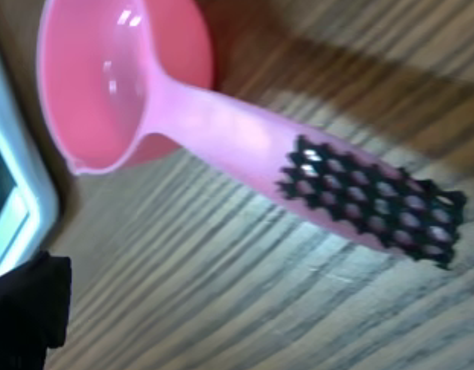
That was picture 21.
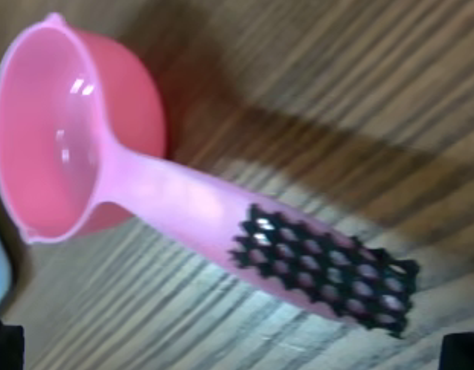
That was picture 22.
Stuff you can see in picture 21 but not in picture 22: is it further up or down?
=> down
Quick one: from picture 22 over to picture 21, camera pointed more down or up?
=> down
